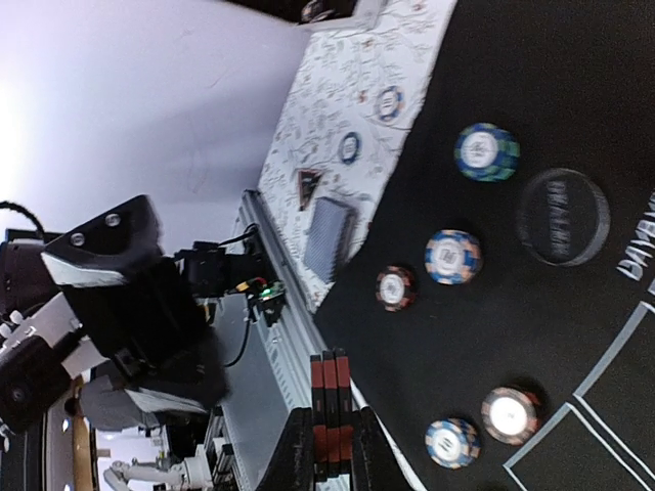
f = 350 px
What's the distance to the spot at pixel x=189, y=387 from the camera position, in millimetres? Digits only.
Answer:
142
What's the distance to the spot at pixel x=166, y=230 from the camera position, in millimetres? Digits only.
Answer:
724
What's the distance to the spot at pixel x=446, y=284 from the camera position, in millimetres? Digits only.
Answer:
264
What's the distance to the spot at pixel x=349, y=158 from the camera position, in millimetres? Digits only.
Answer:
398
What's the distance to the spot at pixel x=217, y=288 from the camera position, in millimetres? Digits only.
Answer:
514
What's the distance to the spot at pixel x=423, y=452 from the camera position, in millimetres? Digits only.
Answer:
256
